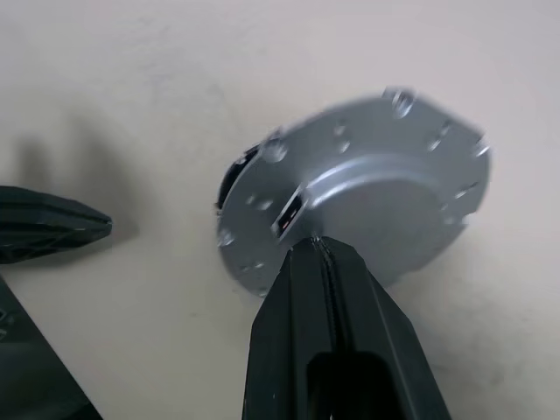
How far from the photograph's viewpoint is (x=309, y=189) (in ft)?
0.305

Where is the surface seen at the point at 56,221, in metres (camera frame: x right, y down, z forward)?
(-0.099, 0.004, 0.152)

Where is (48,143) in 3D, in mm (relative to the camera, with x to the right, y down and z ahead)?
(-138, -41, 203)

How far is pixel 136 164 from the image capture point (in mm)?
203

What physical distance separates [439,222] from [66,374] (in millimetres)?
166

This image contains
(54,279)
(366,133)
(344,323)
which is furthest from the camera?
(54,279)

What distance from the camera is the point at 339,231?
99mm

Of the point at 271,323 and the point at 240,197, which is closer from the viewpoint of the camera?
the point at 271,323

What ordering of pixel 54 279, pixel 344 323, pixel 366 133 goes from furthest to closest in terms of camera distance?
pixel 54 279, pixel 366 133, pixel 344 323

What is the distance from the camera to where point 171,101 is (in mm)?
231

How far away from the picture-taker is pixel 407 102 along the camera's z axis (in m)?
0.085

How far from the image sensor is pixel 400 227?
0.105 meters

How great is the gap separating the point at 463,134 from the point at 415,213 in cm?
2.6

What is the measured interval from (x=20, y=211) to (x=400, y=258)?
15.6 centimetres

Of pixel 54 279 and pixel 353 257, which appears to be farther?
pixel 54 279

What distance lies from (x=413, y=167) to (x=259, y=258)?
0.169 ft

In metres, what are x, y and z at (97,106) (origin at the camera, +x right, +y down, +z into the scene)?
(-0.117, -0.069, 0.221)

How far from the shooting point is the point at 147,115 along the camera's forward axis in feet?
0.730

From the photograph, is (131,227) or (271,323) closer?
(271,323)

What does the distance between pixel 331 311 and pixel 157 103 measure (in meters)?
0.208

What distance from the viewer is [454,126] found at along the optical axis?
3.54 inches

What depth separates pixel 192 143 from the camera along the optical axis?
0.709 ft
